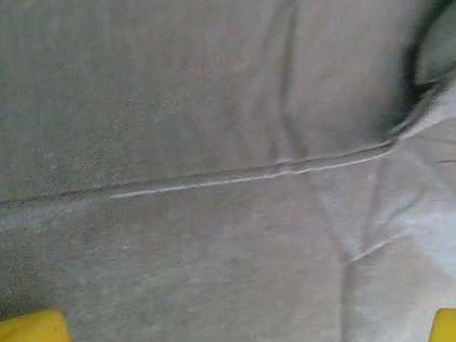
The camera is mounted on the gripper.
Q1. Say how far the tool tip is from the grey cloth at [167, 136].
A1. 1.9 in

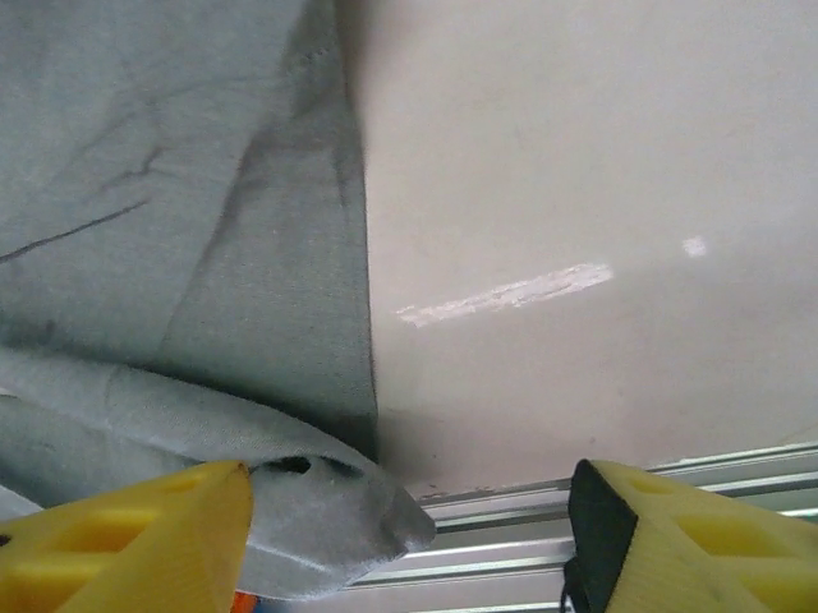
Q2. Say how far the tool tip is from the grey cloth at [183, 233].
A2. 4.8 in

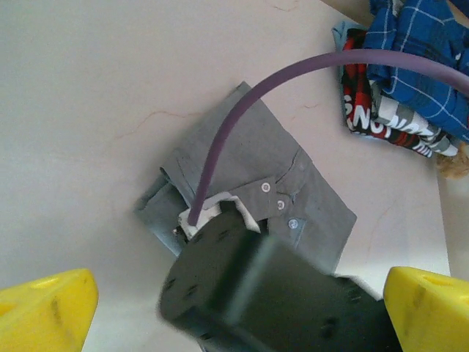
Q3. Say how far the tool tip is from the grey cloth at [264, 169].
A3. 11.5 in

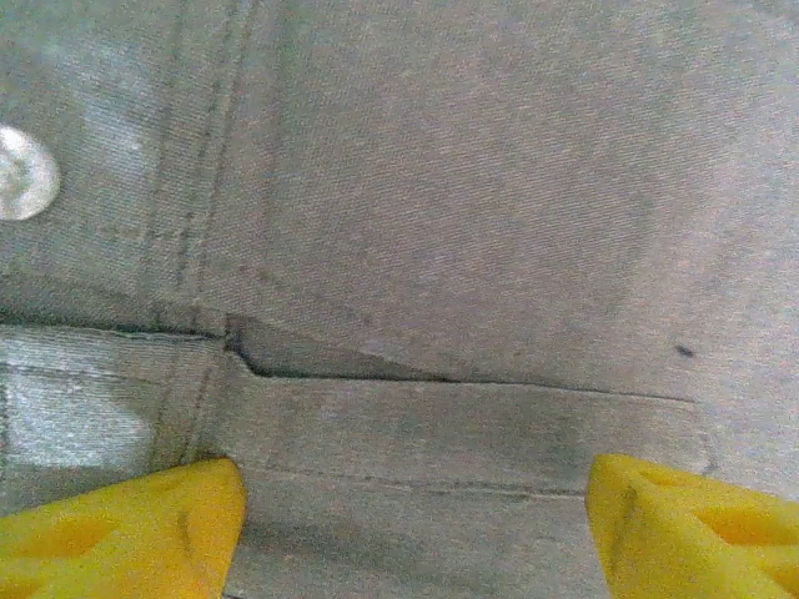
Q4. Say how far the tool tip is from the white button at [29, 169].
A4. 3.1 in

